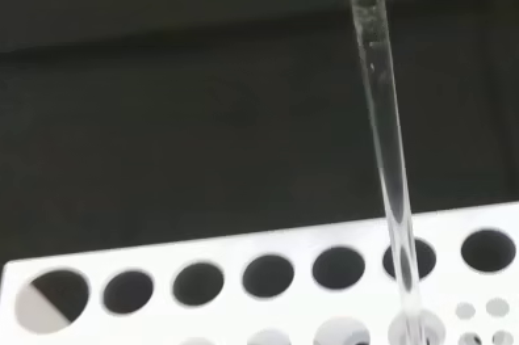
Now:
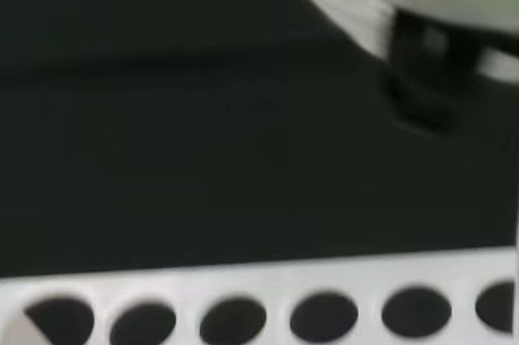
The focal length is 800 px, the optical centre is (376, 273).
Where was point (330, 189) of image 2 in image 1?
[270, 152]
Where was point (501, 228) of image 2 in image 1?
[414, 181]
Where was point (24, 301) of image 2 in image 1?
[30, 276]
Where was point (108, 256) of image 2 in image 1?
[83, 221]
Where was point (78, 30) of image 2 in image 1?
[29, 10]
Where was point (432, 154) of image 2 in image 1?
[355, 116]
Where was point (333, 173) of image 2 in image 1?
[271, 138]
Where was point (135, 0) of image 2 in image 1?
out of view
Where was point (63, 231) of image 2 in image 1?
[41, 201]
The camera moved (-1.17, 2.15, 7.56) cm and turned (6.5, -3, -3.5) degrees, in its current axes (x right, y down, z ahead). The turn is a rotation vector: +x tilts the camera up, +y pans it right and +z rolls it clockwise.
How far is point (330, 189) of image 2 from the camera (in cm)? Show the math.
Same point in image 1: (270, 152)
Lens distortion: small
Corrected for the turn = (270, 152) rotated by (-6.5, 3, 3.5) degrees = (318, 239)
Disparity in y = 239 − 189 = 50 px
Pixels from centre = 239 − 273 = -34 px
Depth = (focal length × move down − pixels from centre × move ahead) ÷ disparity = (800 × 2.15 − (-34) × 7.56) ÷ 50 = (1720 − (-257.04)) ÷ 50 = 1977.04 ÷ 50 = 39.5 cm
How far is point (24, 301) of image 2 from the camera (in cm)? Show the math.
Same point in image 1: (30, 276)
Lens distortion: small
Corrected for the turn = (30, 276) rotated by (-6.5, 3, 3.5) degrees = (75, 347)
Disparity in x = 75 − 24 = 51 px
Pixels from centre = 75 − 376 = -301 px
Depth = (focal length × move right − pixels from centre × move ahead) ÷ disparity = (800 × (-1.17) − (-301) × 7.56) ÷ 51 = (-936 − (-2275.56)) ÷ 51 = 1339.56 ÷ 51 = 26.3 cm
